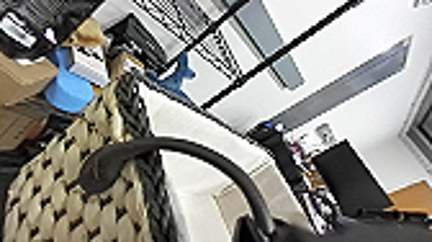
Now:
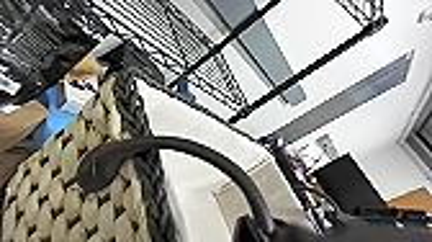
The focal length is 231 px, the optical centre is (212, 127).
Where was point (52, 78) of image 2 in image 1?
[62, 34]
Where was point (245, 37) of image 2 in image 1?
[242, 14]
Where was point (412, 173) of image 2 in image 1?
[413, 166]
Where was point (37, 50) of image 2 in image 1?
[50, 7]
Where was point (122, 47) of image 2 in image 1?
[125, 21]
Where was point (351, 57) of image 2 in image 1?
[347, 41]
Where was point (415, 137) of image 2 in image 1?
[416, 130]
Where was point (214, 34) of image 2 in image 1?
[213, 11]
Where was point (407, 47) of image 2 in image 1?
[403, 33]
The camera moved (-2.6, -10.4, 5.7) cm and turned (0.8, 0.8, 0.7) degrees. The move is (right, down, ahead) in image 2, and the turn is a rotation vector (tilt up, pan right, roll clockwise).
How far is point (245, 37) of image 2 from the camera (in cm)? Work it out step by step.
In image 1: (242, 14)
Lens distortion: small
With the camera's turn undone = (242, 14) rotated by (-0.8, -0.8, -0.7) degrees = (237, 18)
Disparity in y = 18 - 37 = -19 px
Pixels from centre = 18 - 127 = -109 px
Depth = (focal length * move down - pixels from centre * move ahead) / disparity = (231 * (-10.4) - (-109) * 5.7) / (-19) = (-2402.4 - (-621.3)) / (-19) = -1781.1 / (-19) = 93.7 cm
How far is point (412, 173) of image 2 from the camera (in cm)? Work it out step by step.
In image 1: (413, 166)
Lens distortion: small
With the camera's turn undone = (413, 166) rotated by (-0.8, -0.8, -0.7) degrees = (408, 166)
Disparity in y = 166 - 173 = -7 px, too small to triangulate
Estimated depth ~ 392.3 cm
